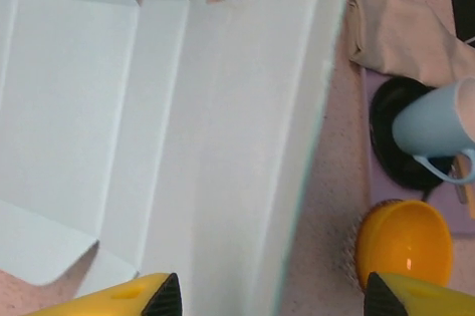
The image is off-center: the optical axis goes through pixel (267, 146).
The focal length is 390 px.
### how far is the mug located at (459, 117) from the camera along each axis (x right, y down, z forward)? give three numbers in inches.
(7.8, -1.2, 15.9)

